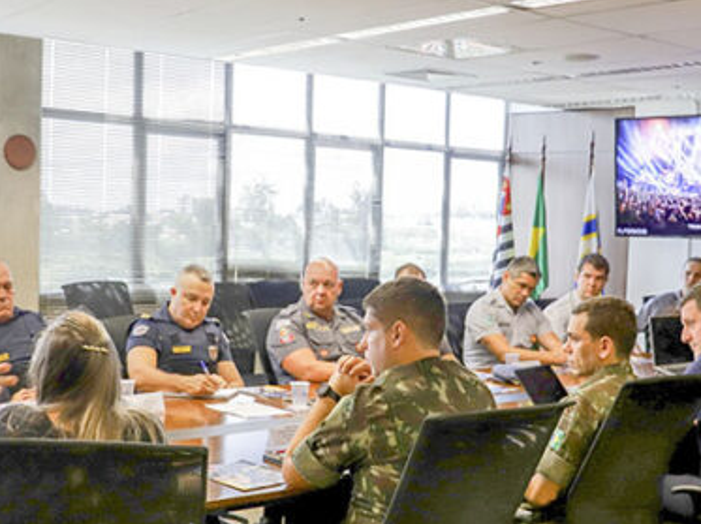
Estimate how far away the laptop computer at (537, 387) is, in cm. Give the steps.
Endpoints: (531, 366), (551, 403)
Physical size ≈ 16.1 cm
Size in pixels = sqrt((551 - 531)^2 + (403 - 366)^2) = 42 px
Focal length ≈ 1030 px
Distance from the camera = focal length * physical size / size in pixels = 1030 * 16.1 / 42 = 394.8 cm
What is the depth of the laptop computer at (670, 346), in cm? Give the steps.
Endpoints: (670, 316), (670, 371)
Physical size ≈ 31.0 cm
Size in pixels = 371 - 316 = 55 px
Distance from the camera = focal length * physical size / size in pixels = 1030 * 31.0 / 55 = 580.5 cm
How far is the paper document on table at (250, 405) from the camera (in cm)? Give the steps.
Endpoints: (215, 402), (288, 414)
Physical size ≈ 30.0 cm
Size in pixels = sqrt((288 - 215)^2 + (414 - 402)^2) = 74 px
Distance from the camera = focal length * physical size / size in pixels = 1030 * 30.0 / 74 = 417.6 cm
